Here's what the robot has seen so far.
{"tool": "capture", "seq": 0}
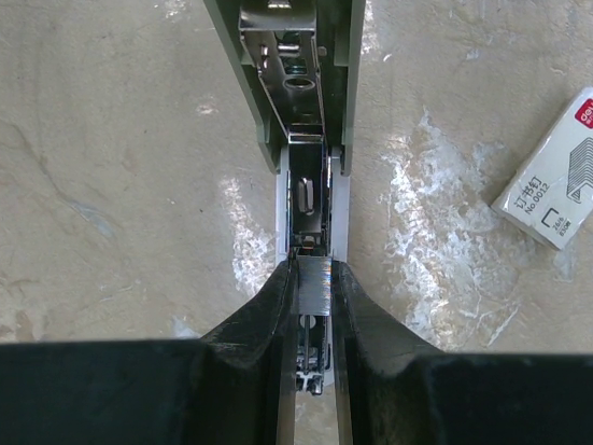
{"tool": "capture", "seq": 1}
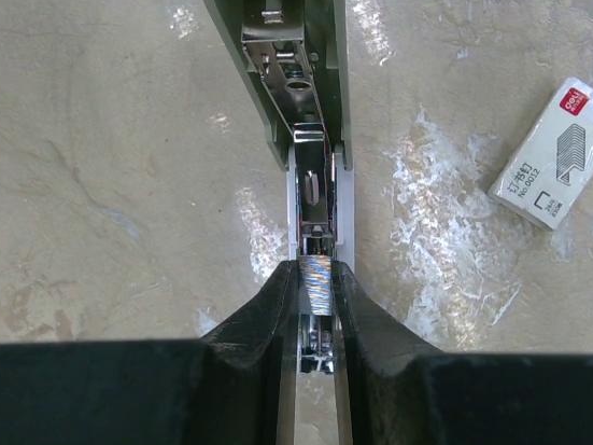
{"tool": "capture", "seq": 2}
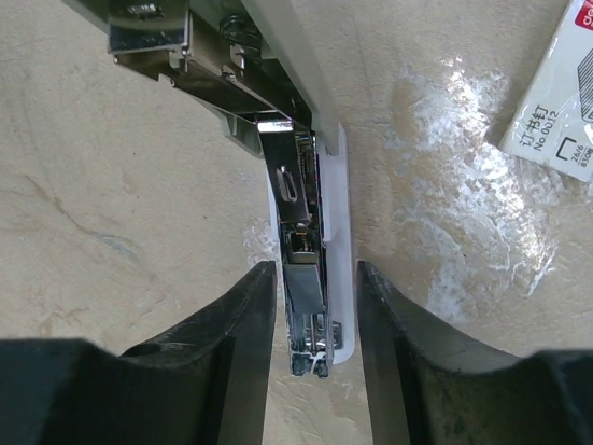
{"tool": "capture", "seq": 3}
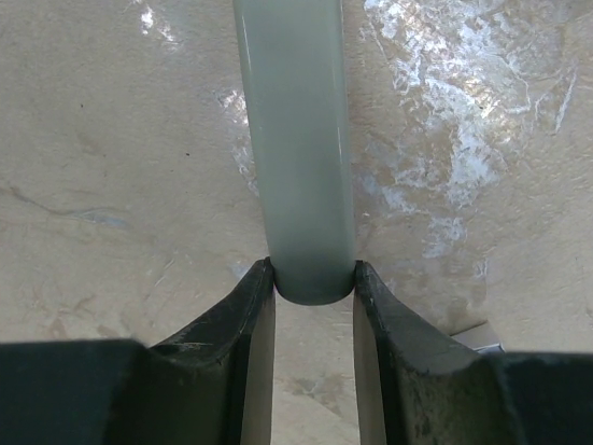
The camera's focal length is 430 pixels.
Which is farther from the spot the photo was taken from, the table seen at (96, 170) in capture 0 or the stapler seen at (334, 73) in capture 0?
The table.
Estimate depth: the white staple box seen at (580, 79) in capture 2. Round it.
0.12 metres.
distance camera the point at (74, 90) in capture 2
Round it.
0.18 metres.
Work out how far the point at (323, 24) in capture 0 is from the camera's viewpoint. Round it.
0.09 metres.
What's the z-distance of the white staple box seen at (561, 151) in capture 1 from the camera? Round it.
0.16 metres.
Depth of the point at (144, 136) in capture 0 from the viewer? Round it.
0.18 metres.
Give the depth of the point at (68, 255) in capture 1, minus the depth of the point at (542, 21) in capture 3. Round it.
0.08 metres.
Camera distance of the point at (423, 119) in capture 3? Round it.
0.15 metres.
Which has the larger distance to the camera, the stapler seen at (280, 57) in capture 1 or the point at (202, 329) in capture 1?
The point at (202, 329) in capture 1.
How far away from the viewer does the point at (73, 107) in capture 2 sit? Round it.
0.19 metres.
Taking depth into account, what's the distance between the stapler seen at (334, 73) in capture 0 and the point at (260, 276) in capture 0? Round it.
0.11 metres.
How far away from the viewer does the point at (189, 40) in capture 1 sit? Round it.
0.19 metres.
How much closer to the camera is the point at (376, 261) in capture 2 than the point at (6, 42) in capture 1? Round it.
0.03 metres.
